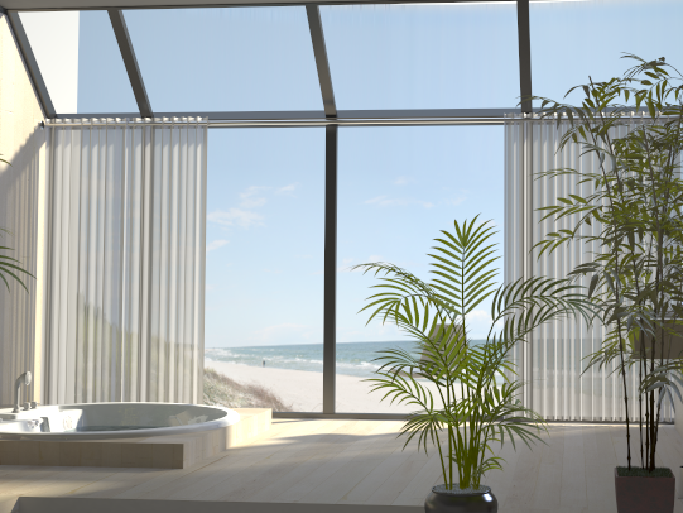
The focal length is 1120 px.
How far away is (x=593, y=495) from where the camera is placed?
15.9 ft

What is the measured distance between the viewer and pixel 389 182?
1810 cm

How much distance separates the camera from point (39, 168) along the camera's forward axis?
8.19 metres

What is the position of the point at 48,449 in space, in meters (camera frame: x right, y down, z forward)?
(-1.48, 0.98, 5.90)

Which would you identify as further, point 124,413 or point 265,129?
point 265,129

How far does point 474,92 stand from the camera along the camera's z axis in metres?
18.0

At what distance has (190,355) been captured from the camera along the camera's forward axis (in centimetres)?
796

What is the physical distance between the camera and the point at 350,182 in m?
18.1

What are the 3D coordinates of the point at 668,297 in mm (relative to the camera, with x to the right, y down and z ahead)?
(2168, 275, 7256)

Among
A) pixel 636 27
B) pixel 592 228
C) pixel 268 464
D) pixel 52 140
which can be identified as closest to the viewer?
pixel 268 464

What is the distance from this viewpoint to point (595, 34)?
17518mm

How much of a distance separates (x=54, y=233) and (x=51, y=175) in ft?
1.37

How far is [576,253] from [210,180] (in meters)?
11.0

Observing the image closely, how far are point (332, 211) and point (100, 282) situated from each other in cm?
171

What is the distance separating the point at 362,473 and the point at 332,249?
258cm

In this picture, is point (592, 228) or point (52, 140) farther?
point (52, 140)

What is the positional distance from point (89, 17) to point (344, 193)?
469 cm

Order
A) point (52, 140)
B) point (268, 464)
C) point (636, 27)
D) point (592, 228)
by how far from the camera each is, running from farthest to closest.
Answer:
1. point (636, 27)
2. point (52, 140)
3. point (592, 228)
4. point (268, 464)

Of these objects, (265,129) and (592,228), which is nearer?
(592,228)

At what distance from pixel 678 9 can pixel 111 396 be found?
12.3 m

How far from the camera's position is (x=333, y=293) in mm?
7859

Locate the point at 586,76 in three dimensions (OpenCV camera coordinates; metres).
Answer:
(3.91, -2.88, 17.54)

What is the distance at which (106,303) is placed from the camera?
26.5ft
